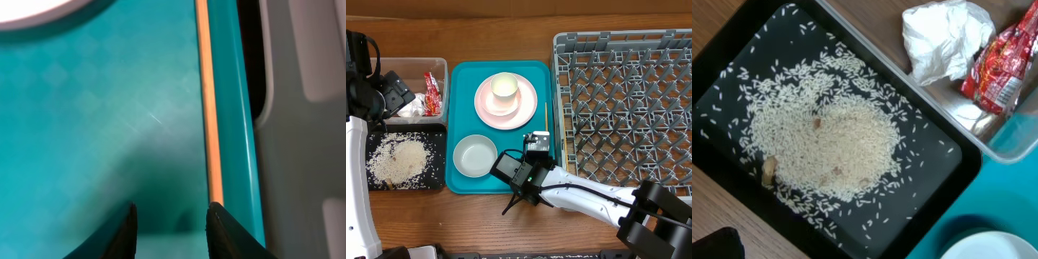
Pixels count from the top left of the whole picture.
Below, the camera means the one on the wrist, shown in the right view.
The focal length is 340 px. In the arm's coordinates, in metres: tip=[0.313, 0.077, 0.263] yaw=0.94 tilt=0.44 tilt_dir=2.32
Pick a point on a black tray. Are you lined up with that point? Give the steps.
Black tray: at (696, 108)
Spot straight below the gripper: (885, 152)
Error right in the image ≈ -0.193 m
Error up in the image ≈ 0.042 m
Image right, in the arm's axes = (cos(yaw), sin(yaw)) = (cos(0.94), sin(0.94)) = (0.590, 0.808)
Image up, in the arm's axes = (-sin(yaw), cos(yaw)) = (-0.808, 0.590)
Move = error right × image right + error up × image up = -0.193 × (0.590, 0.808) + 0.042 × (-0.808, 0.590) = (-0.148, -0.131) m
Target = tip + move = (0.313, 0.077) + (-0.148, -0.131) = (0.165, -0.054) m
Length of the move = √((-0.148)² + (-0.131)²) = 0.198 m
Lined up (within 0.02 m)? 0.198 ≥ 0.02, so no
